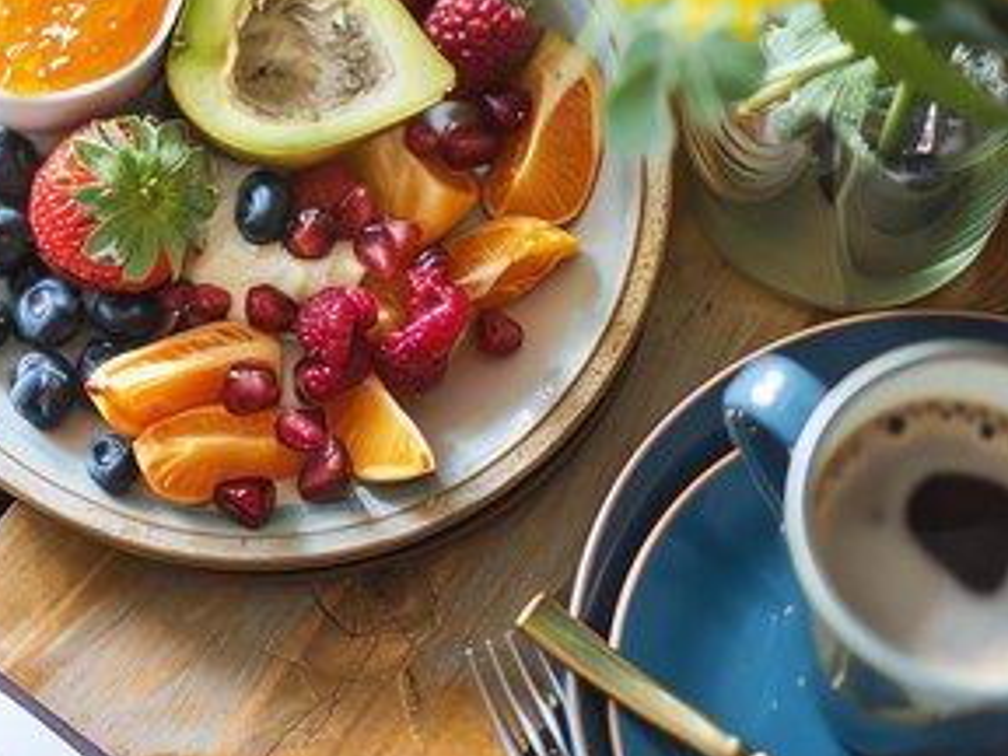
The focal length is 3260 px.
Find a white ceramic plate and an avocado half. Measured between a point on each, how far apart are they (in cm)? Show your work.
White ceramic plate: at (47, 467), depth: about 96.6 cm
Avocado half: at (299, 54), depth: about 98.9 cm
Gap in the image plane: about 14.5 cm
Depth gap = 98.9 - 96.6 = 2.3 cm
Total distance = sqrt(gap in the image plane^2 + depth gap^2) = sqrt(14.5^2 + 2.3^2) = 14.7 cm
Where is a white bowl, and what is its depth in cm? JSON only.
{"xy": [71, 96], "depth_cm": 98.1}
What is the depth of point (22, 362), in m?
0.979
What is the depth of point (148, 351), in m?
0.962
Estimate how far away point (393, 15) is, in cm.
97.3
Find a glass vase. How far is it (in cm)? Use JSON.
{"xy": [855, 173], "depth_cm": 92.6}
